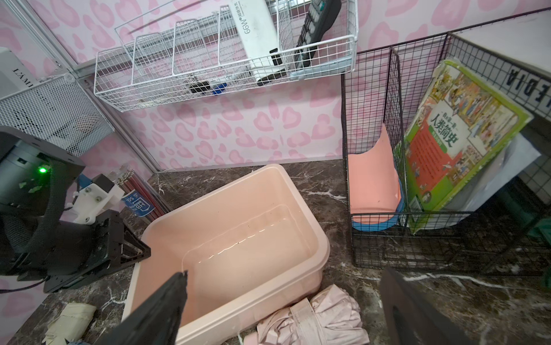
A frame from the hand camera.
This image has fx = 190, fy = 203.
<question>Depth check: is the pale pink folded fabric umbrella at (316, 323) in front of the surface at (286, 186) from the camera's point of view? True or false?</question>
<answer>true</answer>
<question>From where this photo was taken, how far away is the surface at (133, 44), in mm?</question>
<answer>Maybe 504 mm.</answer>
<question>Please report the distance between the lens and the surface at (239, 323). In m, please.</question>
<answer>About 0.277 m from the camera.</answer>
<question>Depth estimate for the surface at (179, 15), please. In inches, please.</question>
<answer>Approximately 18.3 in.</answer>
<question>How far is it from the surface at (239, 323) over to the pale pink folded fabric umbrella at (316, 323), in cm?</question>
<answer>About 11.0 cm apart.</answer>
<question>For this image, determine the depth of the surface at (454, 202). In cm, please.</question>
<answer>Its depth is about 29.9 cm.</answer>
